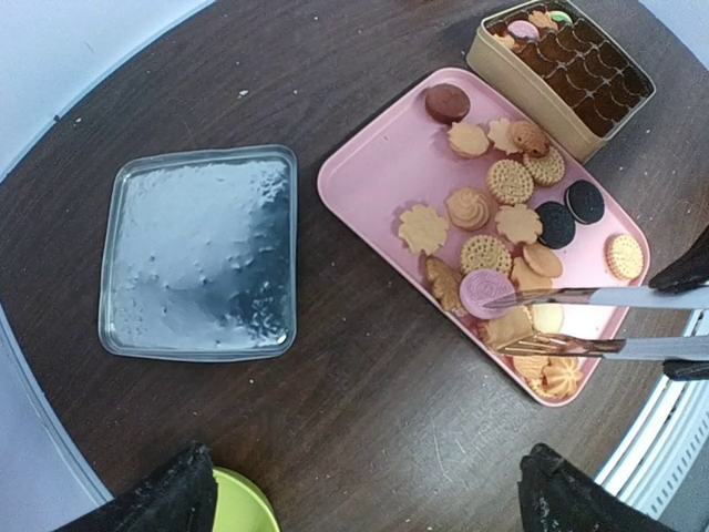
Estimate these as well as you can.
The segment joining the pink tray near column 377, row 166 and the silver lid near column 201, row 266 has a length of 179 mm.
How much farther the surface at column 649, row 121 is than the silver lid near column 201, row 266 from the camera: 80 mm.
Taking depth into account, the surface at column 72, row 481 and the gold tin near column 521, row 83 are 602 mm apart.
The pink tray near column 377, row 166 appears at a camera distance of 327 mm.
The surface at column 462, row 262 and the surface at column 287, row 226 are 151 mm apart.
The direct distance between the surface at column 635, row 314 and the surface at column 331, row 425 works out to 321 mm.
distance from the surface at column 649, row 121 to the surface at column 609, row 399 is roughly 375 mm
